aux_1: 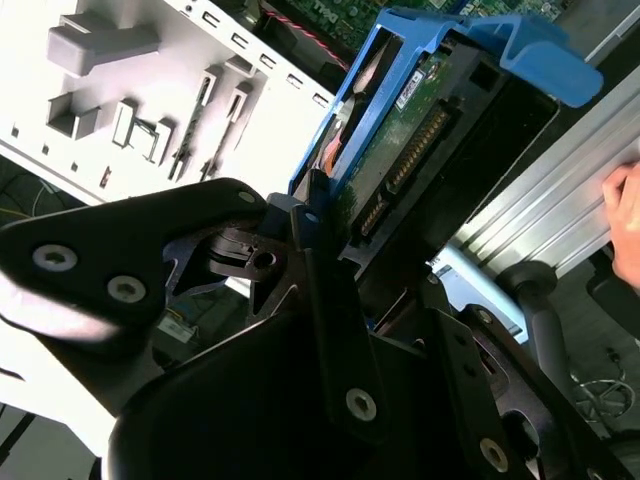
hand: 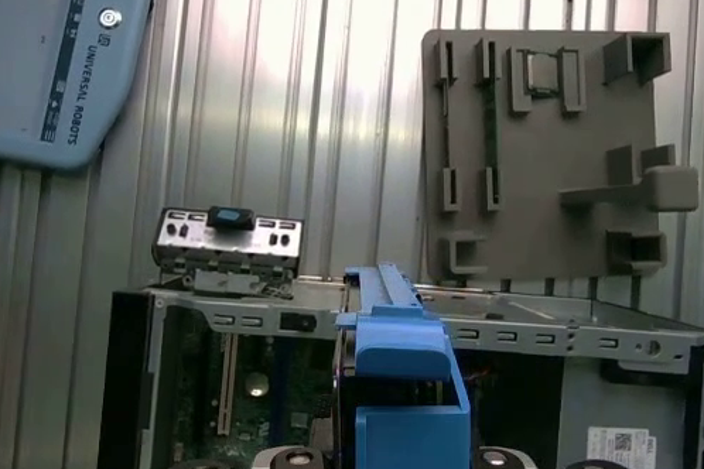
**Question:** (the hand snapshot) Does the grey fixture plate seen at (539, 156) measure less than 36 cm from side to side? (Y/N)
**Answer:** Y

